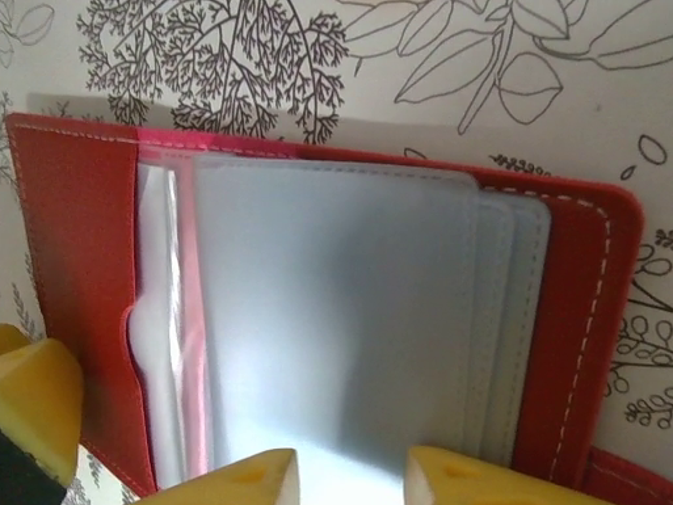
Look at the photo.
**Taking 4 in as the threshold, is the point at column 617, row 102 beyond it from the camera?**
no

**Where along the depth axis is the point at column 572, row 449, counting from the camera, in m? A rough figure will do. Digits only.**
0.08

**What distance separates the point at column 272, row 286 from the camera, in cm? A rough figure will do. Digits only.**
10

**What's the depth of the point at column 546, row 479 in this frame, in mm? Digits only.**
80

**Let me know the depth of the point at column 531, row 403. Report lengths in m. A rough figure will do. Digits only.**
0.08

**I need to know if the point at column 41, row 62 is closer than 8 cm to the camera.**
no

